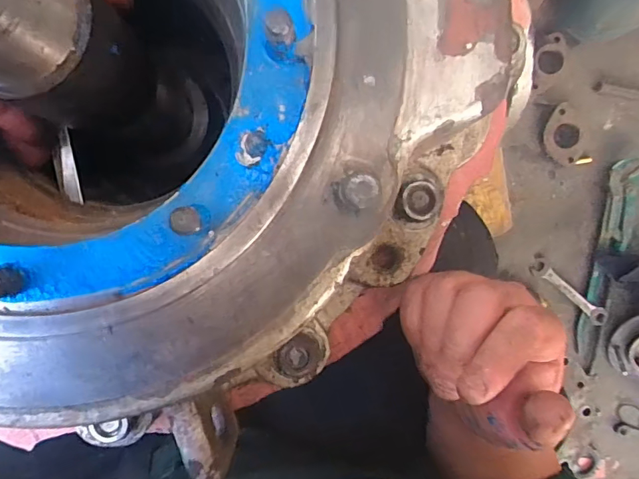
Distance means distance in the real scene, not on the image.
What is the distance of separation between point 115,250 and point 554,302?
90.9 centimetres

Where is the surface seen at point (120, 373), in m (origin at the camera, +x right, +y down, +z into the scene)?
(-0.093, 0.063, 0.222)

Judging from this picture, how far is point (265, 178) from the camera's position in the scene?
21.9 centimetres

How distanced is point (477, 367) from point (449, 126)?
0.117m

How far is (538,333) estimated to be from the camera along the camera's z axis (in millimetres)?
236

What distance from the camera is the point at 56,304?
21.6cm

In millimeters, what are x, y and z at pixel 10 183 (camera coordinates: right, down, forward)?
(-193, -35, 300)

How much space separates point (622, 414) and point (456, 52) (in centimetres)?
103.9

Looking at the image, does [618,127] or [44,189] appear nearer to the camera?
[44,189]

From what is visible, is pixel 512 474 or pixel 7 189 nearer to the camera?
pixel 7 189

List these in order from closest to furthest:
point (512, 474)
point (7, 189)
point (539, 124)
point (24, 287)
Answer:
1. point (24, 287)
2. point (7, 189)
3. point (512, 474)
4. point (539, 124)

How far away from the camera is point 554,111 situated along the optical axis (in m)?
0.855

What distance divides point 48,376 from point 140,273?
6.4 cm

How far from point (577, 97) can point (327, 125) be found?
2.892 ft

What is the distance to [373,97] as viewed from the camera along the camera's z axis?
220mm

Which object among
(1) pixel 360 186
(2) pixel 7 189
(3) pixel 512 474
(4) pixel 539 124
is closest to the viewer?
(1) pixel 360 186

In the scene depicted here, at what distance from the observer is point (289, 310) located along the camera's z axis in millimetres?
225

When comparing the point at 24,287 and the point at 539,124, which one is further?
the point at 539,124

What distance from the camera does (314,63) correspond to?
0.213m

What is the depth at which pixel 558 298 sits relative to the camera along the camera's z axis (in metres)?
0.929

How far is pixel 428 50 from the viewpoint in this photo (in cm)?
22.2

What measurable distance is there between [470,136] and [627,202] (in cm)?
76.1

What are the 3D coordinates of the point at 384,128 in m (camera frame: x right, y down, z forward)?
(0.030, -0.051, 0.221)
